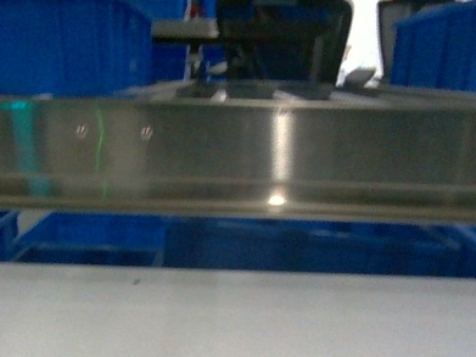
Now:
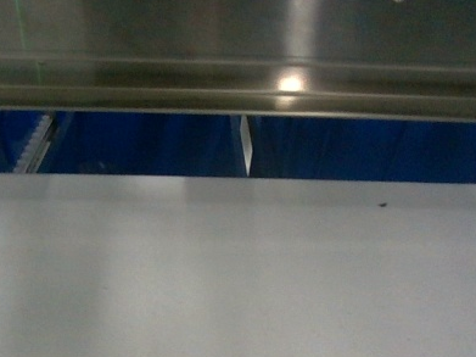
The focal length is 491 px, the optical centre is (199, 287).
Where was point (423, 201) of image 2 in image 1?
[175, 281]
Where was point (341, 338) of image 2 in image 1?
out of view
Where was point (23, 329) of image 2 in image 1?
out of view
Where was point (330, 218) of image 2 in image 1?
[94, 289]
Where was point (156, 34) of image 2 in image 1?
out of view
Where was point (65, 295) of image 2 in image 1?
out of view
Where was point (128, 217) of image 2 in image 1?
out of view
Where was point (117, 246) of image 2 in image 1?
out of view
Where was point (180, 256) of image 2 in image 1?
out of view
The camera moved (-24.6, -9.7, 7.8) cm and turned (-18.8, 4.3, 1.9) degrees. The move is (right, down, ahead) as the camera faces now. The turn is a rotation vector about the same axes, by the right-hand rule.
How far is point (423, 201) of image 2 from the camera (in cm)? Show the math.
Same point in image 1: (175, 281)
Lens distortion: small
With the camera's turn undone = (175, 281) rotated by (18.8, -4.3, -1.9) degrees = (132, 114)
Disparity in x = 132 - 423 = -291 px
Pixels from centre = 132 - 199 = -67 px
Depth = (focal length * move right - pixels from centre * move ahead) / disparity = (491 * (-24.6) - (-67) * 7.8) / (-291) = (-12078.6 - (-522.6)) / (-291) = -11556 / (-291) = 39.7 cm
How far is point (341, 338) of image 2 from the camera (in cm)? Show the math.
Same point in image 1: out of view, so can't triangulate
Depth by eye ≈ 31.3 cm
